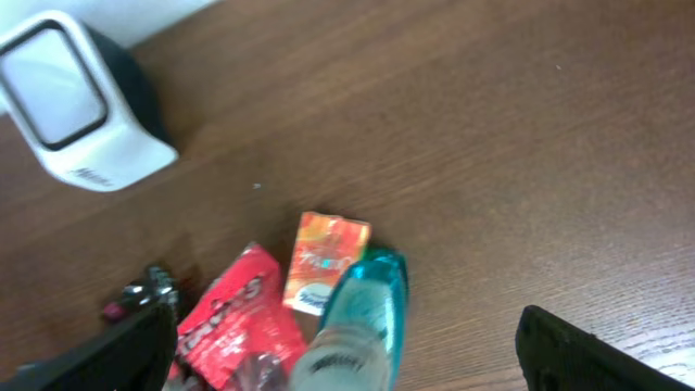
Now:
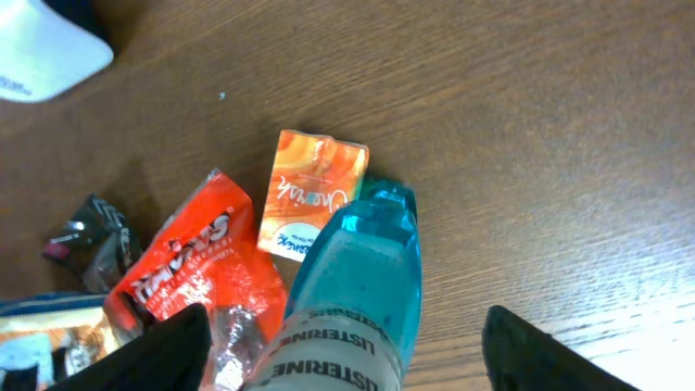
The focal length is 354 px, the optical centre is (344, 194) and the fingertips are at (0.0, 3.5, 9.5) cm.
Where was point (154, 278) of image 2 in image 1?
[197, 332]
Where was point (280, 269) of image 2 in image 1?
[301, 323]
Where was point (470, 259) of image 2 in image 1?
[455, 311]
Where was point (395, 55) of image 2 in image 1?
[387, 156]
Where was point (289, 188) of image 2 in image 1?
[309, 256]
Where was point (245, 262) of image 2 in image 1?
[274, 316]
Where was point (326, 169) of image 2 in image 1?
[337, 241]
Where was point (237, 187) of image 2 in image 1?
[268, 255]
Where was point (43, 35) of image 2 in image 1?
[129, 144]
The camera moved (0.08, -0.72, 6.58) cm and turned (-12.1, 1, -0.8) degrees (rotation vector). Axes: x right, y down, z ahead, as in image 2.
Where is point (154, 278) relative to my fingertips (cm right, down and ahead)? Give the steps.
In image 1: (197, 332)
Lens distortion: small
With the camera's turn undone = (197, 332) rotated by (12.1, -1, 0.8) degrees = (197, 250)
Parallax in x = 197 − 154 = 43 px
Pixels from centre = 197 − 344 = -147 px
Depth = (focal length × move right − pixels from centre × move ahead) / parallax = (354 × 0.08 − (-147) × 6.58) / 43 = (28.32 − (-967.26)) / 43 = 995.58 / 43 = 23.2 cm
Right of the camera ≈ -12.6 cm
Down from the camera ≈ 5.6 cm
Offset = (right, down, depth) − fingertips = (-12.6, 5.6, 23.2) − (0.0, 3.5, 9.5) = (-12.6, 2.1, 13.7) cm
If I closed now, would that point be between the fingertips? no
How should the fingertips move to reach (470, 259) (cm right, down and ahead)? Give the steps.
In image 1: (455, 311)
Lens distortion: small
With the camera's turn undone = (455, 311) rotated by (12.1, -1, 0.8) degrees = (442, 233)
Parallax in x = 442 − 470 = -28 px
Pixels from centre = 442 − 344 = 98 px
Depth = (focal length × move right − pixels from centre × move ahead) / parallax = (354 × 0.08 − 98 × 6.58) / (-28) = (28.32 − 644.84) / (-28) = -616.52 / (-28) = 22.0 cm
Right of the camera = (x − centre x) × depth / focal length = (470 − 344) × 22.0 / 354 = 7.8 cm
Down from the camera = (y − centre y) × depth / focal length = (259 − 194) × 22.0 / 354 = 4.0 cm
Offset = (right, down, depth) − fingertips = (7.8, 4.0, 22.0) − (0.0, 3.5, 9.5) = (7.8, 0.5, 12.5) cm
If I closed now, would that point be between the fingertips? no
